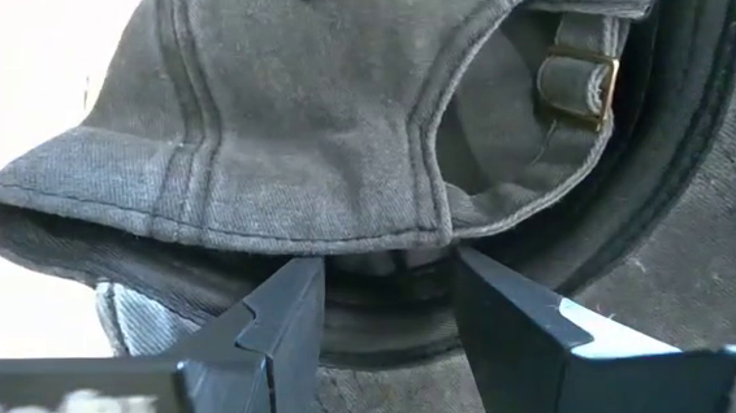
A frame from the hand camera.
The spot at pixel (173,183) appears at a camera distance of 95 millimetres.
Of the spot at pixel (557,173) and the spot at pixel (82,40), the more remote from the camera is the spot at pixel (82,40).
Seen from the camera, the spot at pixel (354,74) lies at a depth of 98 millimetres.
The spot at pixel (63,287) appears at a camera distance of 133 millimetres.
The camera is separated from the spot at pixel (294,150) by 103 millimetres.
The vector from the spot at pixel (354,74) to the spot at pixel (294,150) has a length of 23 millimetres.
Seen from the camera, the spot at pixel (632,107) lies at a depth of 123 millimetres.
